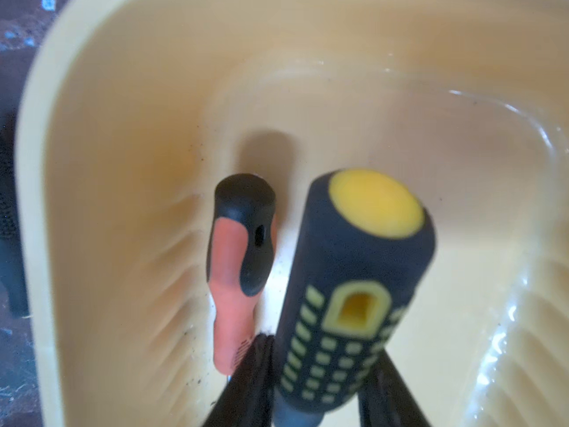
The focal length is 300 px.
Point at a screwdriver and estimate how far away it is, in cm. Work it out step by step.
Location: (239, 258)
Edge pixels: (206, 270), (267, 278)
Apparent size = sqrt((267 - 206)^2 + (278 - 270)^2) = 62 px
Actual size: about 2.2 cm
Distance from the camera = focal length * actual size / apparent size = 300 * 2.2 / 62 = 10.6 cm
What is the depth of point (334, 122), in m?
0.113
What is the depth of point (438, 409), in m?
0.145
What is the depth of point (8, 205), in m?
0.119
